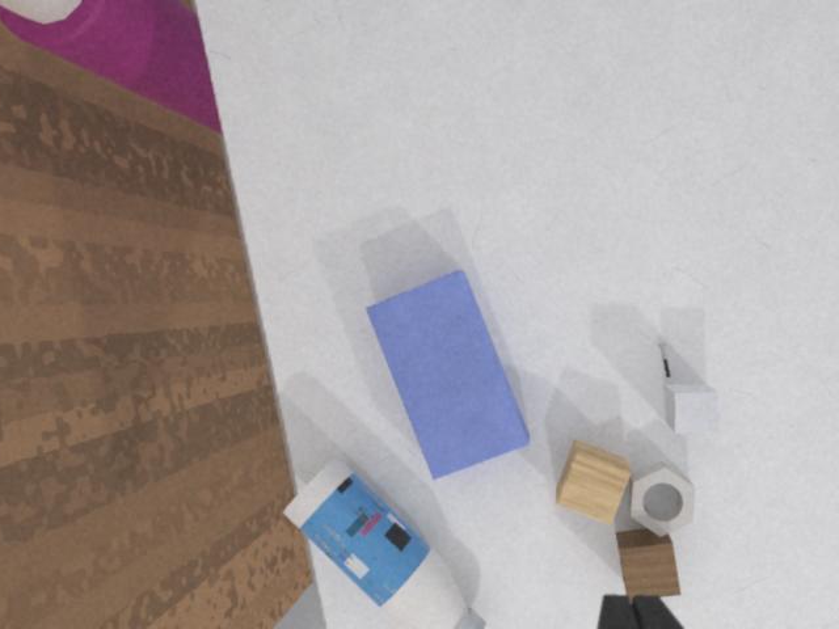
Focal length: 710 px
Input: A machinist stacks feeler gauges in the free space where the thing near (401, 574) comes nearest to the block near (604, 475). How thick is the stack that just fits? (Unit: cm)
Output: 8.5 cm
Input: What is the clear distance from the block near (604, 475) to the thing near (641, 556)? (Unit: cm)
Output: 1.7 cm
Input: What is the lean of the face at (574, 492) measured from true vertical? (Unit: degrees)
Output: 90 degrees
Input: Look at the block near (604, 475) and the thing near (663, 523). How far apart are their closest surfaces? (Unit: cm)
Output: 0.6 cm
